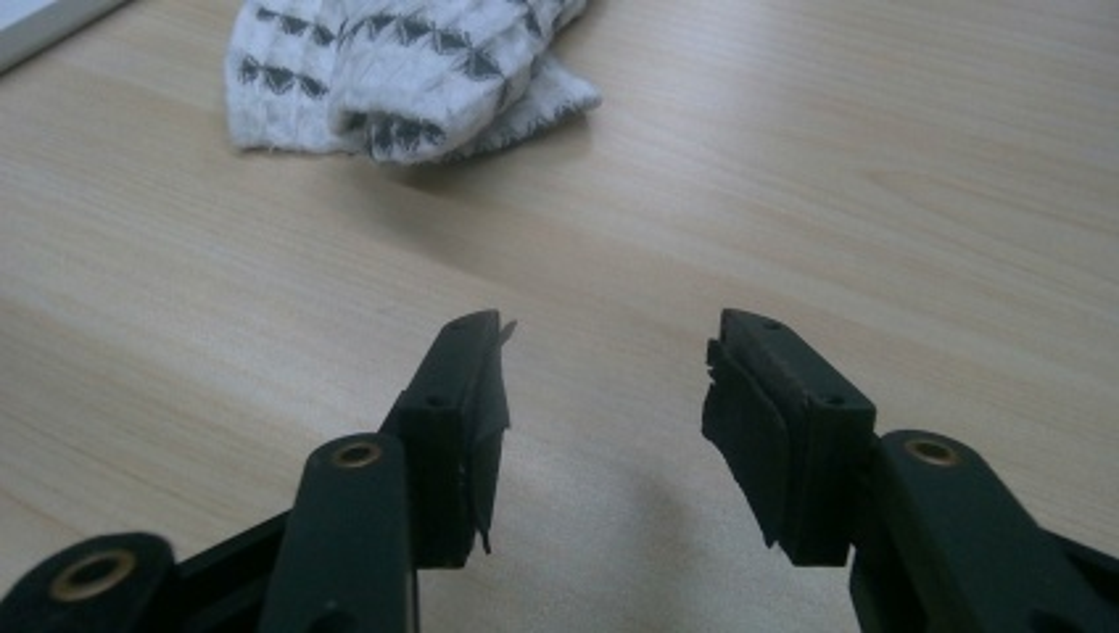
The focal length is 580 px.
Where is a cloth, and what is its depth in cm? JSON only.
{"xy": [410, 83], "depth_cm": 14.3}
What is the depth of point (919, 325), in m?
0.155
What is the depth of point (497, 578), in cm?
11.5
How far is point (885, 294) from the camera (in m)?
0.161
